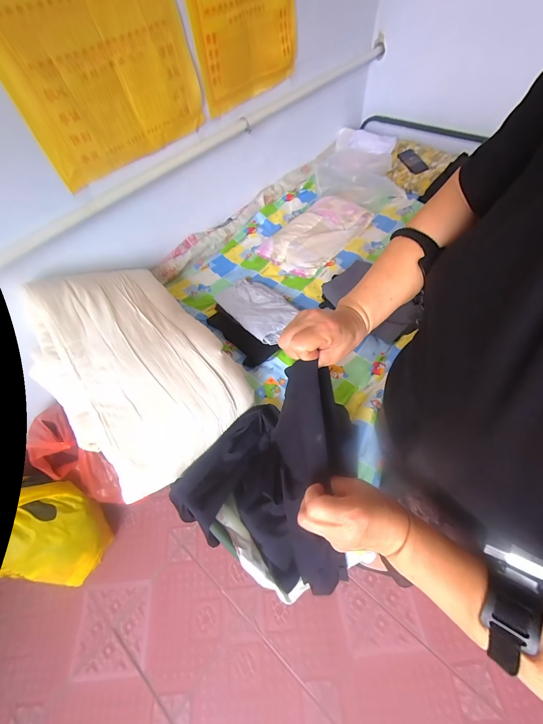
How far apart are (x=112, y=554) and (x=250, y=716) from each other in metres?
0.644

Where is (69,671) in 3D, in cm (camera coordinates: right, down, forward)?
(-61.6, 94.5, 88.1)

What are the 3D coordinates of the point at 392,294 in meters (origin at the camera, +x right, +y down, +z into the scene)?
(0.140, -0.078, 0.335)

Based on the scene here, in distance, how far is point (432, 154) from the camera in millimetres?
1430

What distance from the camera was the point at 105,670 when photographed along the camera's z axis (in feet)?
2.887

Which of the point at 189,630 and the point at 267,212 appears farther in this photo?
the point at 267,212

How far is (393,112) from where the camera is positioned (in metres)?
1.734

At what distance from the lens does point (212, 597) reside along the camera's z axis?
0.959 meters

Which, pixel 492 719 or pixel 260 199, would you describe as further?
pixel 260 199

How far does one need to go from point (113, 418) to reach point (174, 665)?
2.788ft

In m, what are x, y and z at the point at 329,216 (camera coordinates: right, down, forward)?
(0.247, -0.616, 1.224)

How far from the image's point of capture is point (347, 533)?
27.8 cm

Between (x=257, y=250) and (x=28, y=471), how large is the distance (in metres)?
1.076

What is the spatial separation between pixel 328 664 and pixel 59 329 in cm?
123.2

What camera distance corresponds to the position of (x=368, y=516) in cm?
27.6

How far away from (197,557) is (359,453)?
0.741 metres

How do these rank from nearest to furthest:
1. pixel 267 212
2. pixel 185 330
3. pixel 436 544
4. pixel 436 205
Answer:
pixel 436 544
pixel 436 205
pixel 185 330
pixel 267 212

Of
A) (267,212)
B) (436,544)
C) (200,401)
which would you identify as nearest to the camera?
(436,544)

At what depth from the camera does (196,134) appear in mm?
1009

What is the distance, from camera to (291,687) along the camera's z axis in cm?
84.1

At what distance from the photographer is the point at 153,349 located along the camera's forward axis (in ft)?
2.365

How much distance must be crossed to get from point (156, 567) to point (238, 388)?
31.39 inches

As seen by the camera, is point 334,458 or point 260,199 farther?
point 260,199
